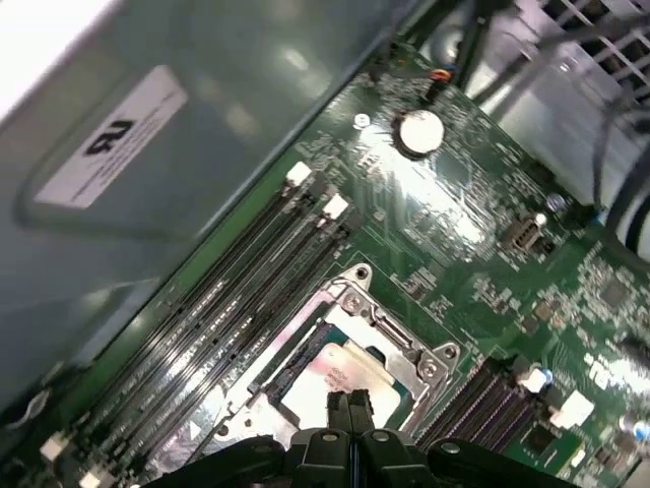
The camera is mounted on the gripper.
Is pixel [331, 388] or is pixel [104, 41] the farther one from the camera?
pixel [331, 388]
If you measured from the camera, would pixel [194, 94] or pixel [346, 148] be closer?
pixel [194, 94]
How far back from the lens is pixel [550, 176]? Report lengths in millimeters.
190 millimeters
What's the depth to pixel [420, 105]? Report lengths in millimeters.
189 millimeters
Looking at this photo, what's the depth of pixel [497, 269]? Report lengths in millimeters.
192 millimeters
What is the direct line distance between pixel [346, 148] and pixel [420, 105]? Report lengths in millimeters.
41 millimeters
